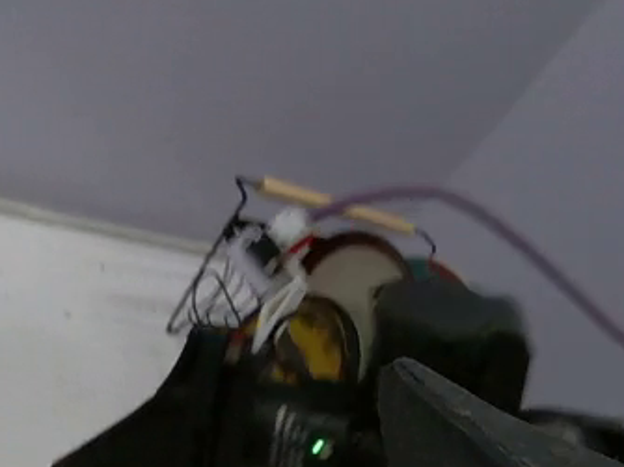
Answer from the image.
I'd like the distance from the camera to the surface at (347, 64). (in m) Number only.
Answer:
0.910
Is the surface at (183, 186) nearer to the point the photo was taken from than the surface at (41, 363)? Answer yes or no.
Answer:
no
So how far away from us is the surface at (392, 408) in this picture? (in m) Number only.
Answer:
0.146
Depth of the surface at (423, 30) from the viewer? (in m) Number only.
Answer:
0.930
